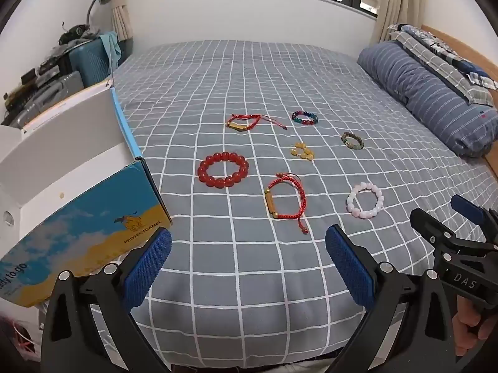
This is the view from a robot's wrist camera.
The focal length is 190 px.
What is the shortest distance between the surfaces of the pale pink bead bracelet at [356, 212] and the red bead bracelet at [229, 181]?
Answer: 16 cm
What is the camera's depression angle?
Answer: 49 degrees
